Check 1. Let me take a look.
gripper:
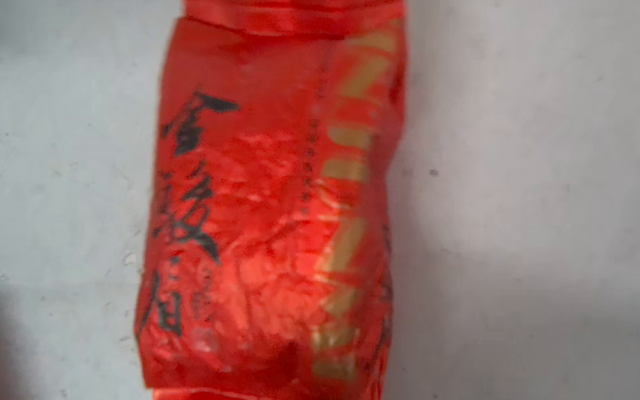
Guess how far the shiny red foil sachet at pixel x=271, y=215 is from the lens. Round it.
9 cm.
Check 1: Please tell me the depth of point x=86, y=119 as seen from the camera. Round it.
15 cm.
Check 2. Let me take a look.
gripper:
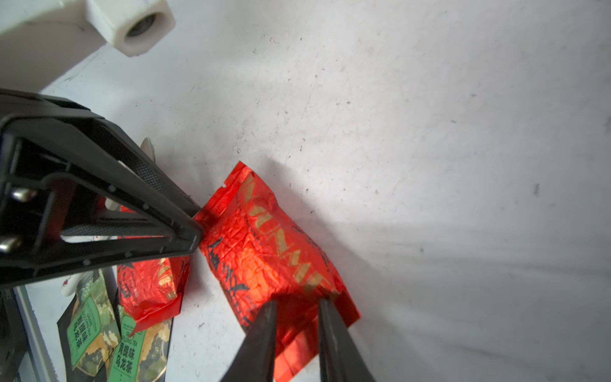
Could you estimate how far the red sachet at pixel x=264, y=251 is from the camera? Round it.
10 cm.
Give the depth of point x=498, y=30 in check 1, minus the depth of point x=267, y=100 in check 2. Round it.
-4 cm.
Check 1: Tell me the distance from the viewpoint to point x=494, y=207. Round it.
10 cm.
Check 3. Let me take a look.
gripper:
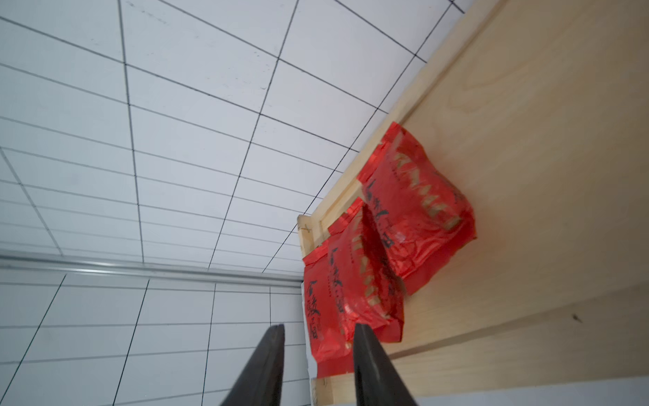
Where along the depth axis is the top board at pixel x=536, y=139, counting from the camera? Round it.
11 cm.
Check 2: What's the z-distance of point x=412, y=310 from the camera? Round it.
9 cm.
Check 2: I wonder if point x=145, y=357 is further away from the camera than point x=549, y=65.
Yes.
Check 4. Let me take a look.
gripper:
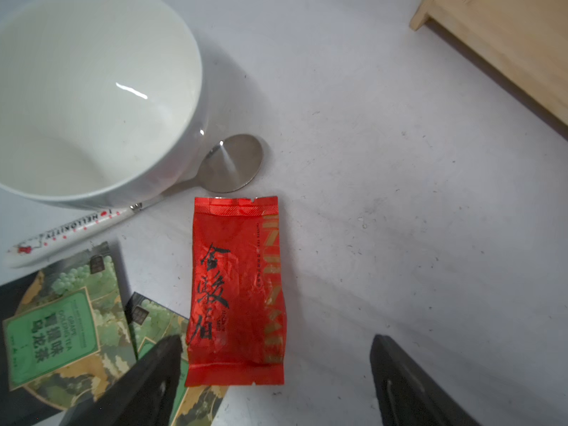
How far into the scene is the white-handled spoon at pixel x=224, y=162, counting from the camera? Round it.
17 cm.
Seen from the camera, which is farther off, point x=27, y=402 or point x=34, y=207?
Point x=34, y=207.
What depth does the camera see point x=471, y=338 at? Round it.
16 cm.
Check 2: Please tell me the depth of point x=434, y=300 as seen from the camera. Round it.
9 cm.
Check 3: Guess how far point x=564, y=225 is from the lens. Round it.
10 cm.
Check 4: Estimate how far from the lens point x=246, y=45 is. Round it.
21 cm.
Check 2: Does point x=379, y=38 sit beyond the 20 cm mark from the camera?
No.
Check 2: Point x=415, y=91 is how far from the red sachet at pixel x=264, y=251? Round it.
11 cm.
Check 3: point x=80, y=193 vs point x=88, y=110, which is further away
Point x=80, y=193.
